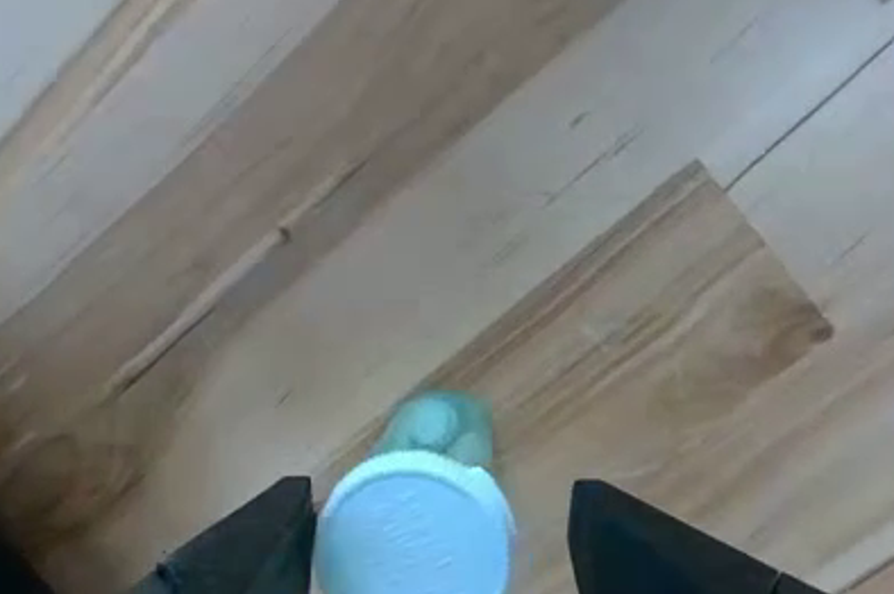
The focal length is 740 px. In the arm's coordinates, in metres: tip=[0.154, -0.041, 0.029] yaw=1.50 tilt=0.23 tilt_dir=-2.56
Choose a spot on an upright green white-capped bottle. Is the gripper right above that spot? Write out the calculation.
Upright green white-capped bottle: at (418, 538)
Going straight down, the gripper lands at: (456, 514)
Offset right in the picture ≈ -0.004 m
Offset up in the picture ≈ 0.001 m
Picture right, in the arm's axes = (cos(yaw), sin(yaw)) = (cos(1.50), sin(1.50)) = (0.071, 0.997)
Picture up, in the arm's axes = (-sin(yaw), cos(yaw)) = (-0.997, 0.071)
Move = offset right × picture right + offset up × picture up = -0.004 × (0.071, 0.997) + 0.001 × (-0.997, 0.071) = (-0.001, -0.004) m
Target = tip + move = (0.154, -0.041) + (-0.001, -0.004) = (0.153, -0.045) m
Distance to move = √((-0.001)² + (-0.004)²) = 0.004 m
Lined up (within 0.02 m)? 0.004 < 0.02, so yes
